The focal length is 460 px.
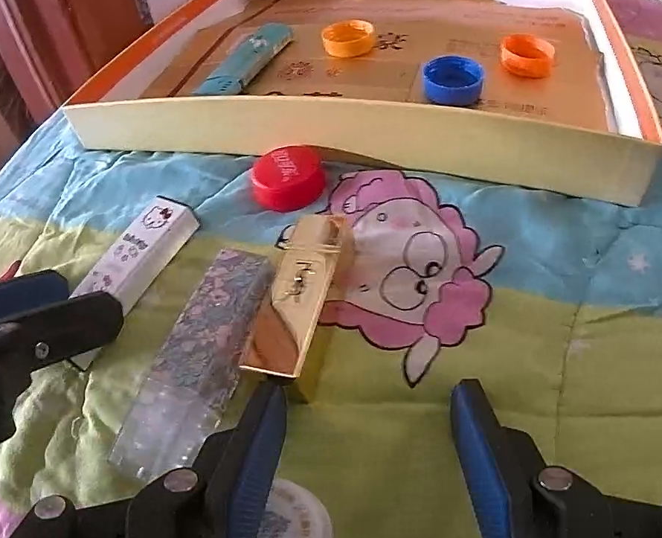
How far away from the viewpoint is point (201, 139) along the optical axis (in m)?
0.21

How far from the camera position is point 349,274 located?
158 millimetres

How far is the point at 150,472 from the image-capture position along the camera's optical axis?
108 mm

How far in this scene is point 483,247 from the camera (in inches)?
6.08

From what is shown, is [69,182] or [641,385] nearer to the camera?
[641,385]

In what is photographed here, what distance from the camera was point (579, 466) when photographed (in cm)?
10.5

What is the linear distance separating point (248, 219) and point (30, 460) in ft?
0.43

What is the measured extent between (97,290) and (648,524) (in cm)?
18.3

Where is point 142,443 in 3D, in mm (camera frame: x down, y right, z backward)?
(48, -54, -114)

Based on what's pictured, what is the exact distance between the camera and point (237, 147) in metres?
0.21

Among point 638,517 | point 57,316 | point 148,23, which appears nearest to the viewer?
point 638,517

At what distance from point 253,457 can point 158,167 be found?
164 millimetres

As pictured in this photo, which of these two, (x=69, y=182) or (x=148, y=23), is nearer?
(x=69, y=182)

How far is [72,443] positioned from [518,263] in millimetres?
169

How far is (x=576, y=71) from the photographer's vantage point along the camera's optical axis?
21.5cm

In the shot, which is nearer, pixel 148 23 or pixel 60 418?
pixel 60 418

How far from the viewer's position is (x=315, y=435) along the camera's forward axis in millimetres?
125

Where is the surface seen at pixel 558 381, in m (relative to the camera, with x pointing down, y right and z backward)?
(0.034, 0.068, -0.122)

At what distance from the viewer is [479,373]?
0.13 meters

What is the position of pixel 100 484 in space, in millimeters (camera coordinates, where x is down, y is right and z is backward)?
(69, -76, -123)

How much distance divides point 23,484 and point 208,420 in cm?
8.6

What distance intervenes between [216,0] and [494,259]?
1.058 ft

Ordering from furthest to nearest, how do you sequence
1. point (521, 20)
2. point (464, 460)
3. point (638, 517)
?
1. point (521, 20)
2. point (464, 460)
3. point (638, 517)
